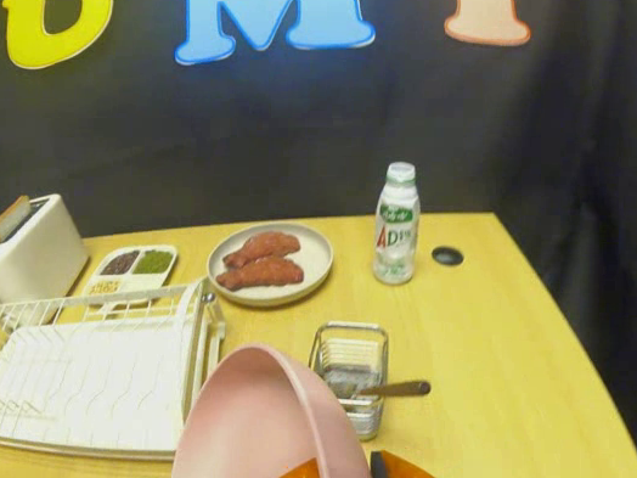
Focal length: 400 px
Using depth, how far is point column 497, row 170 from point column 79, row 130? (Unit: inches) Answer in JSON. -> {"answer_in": 32.9}
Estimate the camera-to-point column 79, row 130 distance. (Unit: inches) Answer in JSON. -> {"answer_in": 26.1}
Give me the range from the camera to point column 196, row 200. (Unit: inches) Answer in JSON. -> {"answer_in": 30.5}
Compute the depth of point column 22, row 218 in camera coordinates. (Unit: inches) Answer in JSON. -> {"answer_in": 21.6}
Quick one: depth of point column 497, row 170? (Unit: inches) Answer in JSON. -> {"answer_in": 29.1}
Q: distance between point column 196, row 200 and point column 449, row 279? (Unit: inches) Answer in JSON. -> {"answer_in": 20.0}
